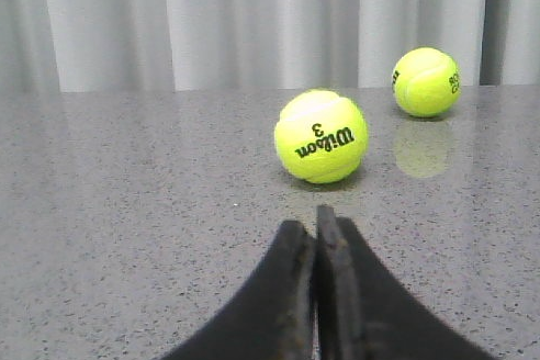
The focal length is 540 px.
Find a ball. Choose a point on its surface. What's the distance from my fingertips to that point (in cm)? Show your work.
Where the fingertips would meet: pixel (311, 287), depth ~ 11.6 cm
Ball: pixel (321, 134), depth ~ 35.8 cm
Ahead = object depth - fingertip depth = 35.8 - 11.6 = 24.2 cm
Right of the fingertips ~ 0.5 cm
Down from the fingertips ~ -3.3 cm
Straight-line distance = sqrt(ahead**2 + right**2 + down**2) = sqrt(24.2**2 + 0.5**2 + (-3.3)**2) = 24.4 cm
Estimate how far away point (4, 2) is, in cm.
64.8
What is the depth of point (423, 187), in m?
0.383
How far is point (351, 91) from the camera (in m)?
0.644
